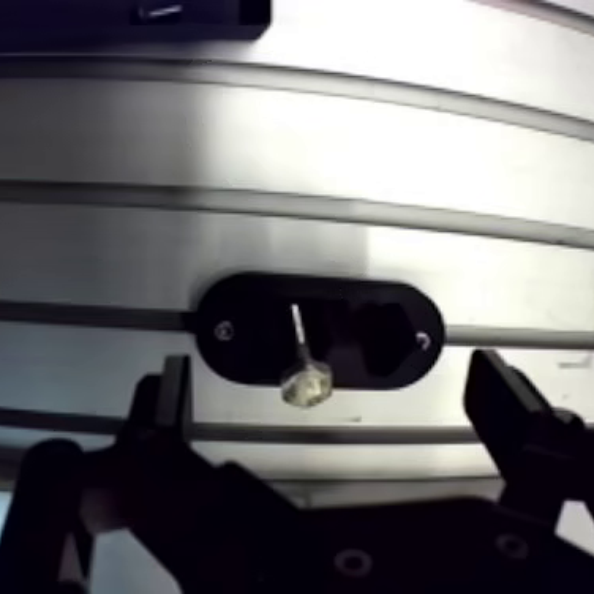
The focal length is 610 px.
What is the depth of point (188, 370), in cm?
16.4
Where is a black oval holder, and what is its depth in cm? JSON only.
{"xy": [247, 335], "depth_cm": 23.7}
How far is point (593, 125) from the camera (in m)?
0.238
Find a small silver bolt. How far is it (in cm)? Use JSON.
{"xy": [302, 362], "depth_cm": 20.4}
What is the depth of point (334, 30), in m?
0.217
